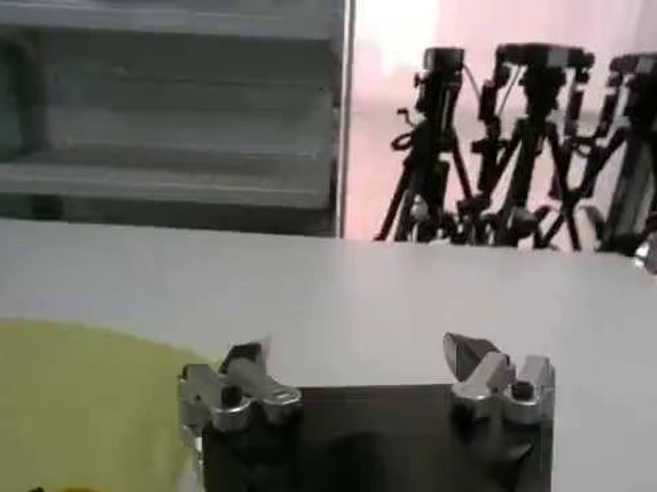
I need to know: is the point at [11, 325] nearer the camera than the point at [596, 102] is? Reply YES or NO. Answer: YES
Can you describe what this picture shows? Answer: A two-fingered gripper reaches over a white table with a flat yellow-green item on the left, while grey shelves and several black tripod-like stands are in the background.
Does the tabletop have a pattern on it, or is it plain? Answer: The tabletop looks plain and white, with no visible pattern.
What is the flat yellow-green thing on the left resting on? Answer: It is resting on the white tabletop.
